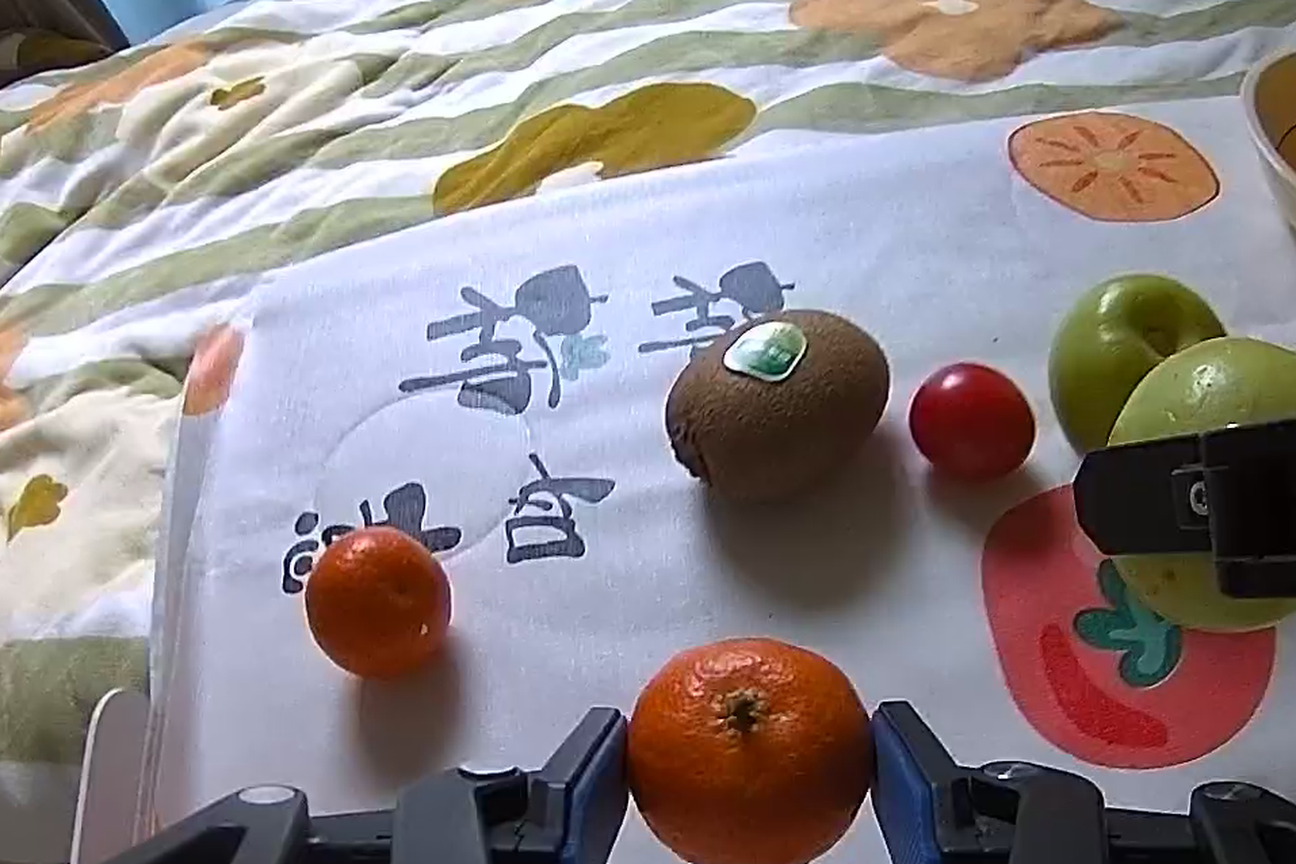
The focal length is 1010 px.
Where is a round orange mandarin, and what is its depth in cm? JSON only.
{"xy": [746, 759], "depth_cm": 13.2}
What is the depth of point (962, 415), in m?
0.252
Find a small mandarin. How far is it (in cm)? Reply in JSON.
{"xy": [378, 599], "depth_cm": 22.4}
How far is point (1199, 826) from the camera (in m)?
0.092
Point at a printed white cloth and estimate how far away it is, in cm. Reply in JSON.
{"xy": [838, 213], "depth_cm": 34.9}
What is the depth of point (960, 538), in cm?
25.4
